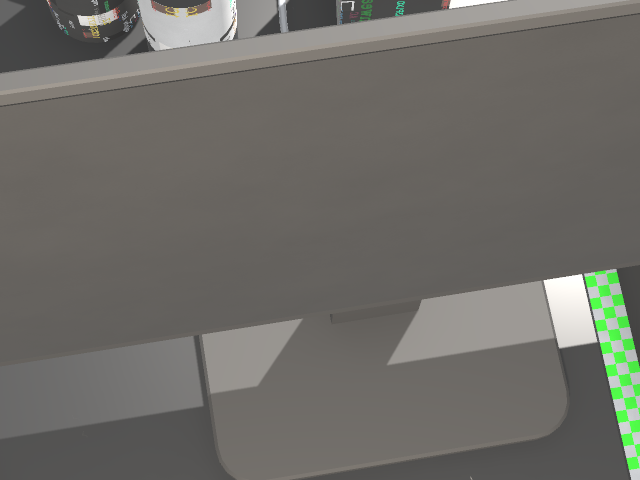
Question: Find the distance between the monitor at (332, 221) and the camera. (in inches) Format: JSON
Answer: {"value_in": 24.9}

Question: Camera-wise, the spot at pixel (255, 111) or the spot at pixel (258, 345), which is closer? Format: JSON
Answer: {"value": "spot at pixel (255, 111)"}

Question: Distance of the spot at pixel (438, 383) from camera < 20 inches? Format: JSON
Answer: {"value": false}

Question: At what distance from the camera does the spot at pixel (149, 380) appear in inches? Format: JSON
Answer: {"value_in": 33.5}

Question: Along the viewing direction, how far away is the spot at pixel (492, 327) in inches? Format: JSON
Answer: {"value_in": 33.7}

